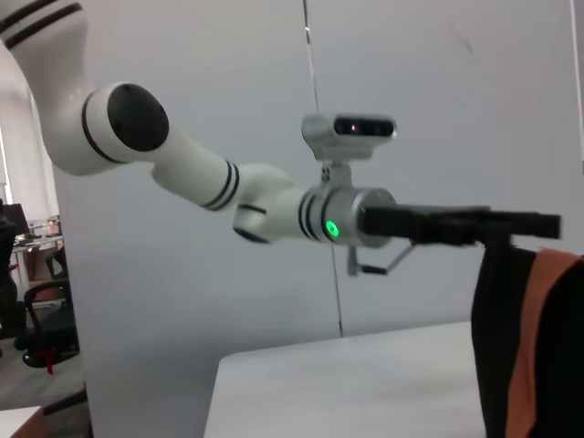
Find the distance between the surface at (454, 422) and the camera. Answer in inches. The depth is 20.3 inches.
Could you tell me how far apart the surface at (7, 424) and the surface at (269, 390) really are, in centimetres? 75.1 centimetres or so.
